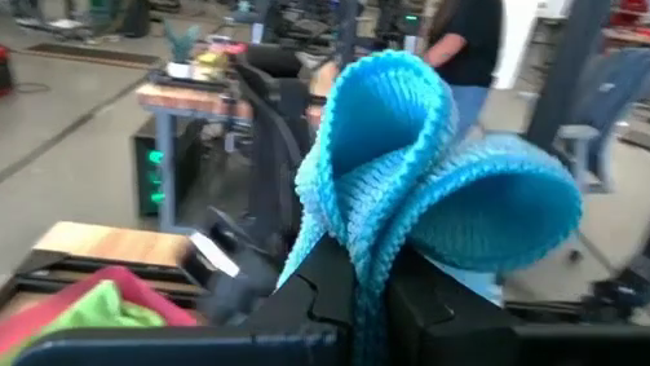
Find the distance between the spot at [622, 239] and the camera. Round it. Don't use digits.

Eight feet

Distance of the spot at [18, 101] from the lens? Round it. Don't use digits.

Eleven feet

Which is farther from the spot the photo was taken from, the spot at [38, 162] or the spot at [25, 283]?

The spot at [38, 162]

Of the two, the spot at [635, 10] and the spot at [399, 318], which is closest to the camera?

The spot at [399, 318]

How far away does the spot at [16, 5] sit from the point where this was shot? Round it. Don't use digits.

Fifteen feet

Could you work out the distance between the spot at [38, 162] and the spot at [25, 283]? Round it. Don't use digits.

Eight feet

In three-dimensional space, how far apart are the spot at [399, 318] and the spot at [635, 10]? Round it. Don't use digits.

Eighteen feet

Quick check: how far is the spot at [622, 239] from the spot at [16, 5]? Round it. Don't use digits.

Twenty feet

